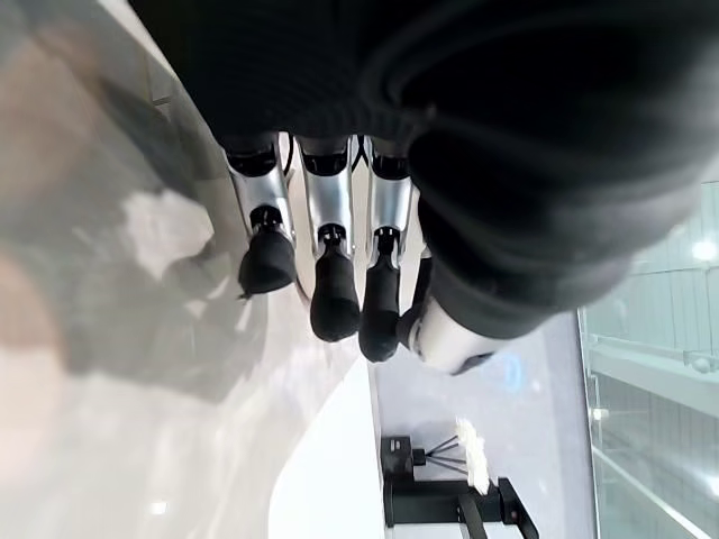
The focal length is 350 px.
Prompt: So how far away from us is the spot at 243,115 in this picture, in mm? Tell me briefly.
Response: Maybe 71 millimeters.

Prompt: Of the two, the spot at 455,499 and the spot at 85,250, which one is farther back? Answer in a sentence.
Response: The spot at 455,499 is more distant.

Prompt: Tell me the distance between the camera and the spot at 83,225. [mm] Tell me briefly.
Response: Maybe 85 millimeters.

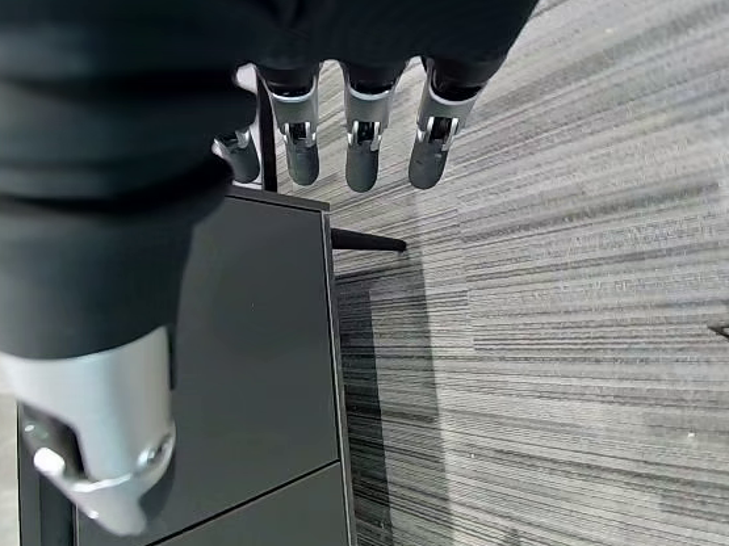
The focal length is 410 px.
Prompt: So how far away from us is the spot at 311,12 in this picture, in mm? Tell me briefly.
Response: Maybe 68 millimeters.

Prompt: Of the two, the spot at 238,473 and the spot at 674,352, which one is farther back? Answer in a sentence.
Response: The spot at 674,352 is more distant.

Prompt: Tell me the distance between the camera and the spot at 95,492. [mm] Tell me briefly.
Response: Maybe 67 millimeters.

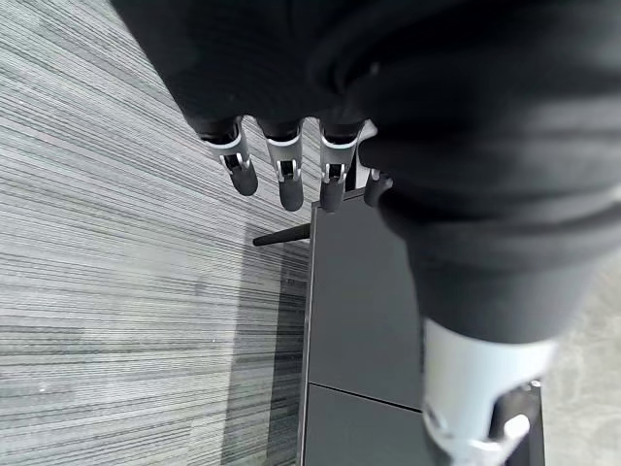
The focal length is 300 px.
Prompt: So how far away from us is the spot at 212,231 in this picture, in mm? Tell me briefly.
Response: Maybe 705 millimeters.

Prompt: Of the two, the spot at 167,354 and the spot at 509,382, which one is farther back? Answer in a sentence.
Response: The spot at 167,354 is more distant.

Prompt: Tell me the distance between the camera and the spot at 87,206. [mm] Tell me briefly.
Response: Maybe 526 millimeters.

